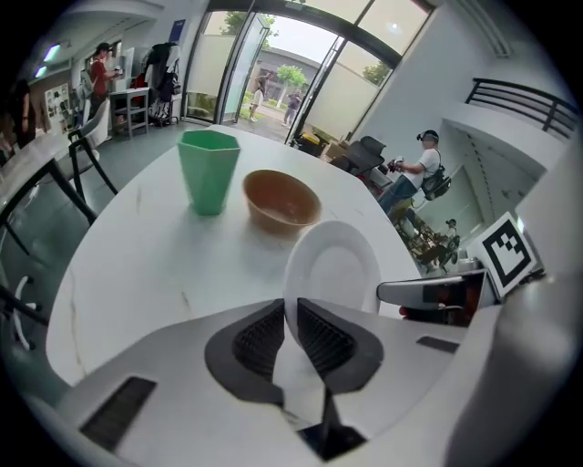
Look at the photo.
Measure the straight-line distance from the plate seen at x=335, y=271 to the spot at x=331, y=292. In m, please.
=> 0.021
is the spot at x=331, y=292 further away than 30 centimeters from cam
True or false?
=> False.
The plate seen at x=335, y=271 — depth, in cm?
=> 13.1
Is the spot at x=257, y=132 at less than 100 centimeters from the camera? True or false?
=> False.
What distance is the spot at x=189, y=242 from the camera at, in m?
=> 0.141
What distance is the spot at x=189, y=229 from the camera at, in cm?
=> 14.9
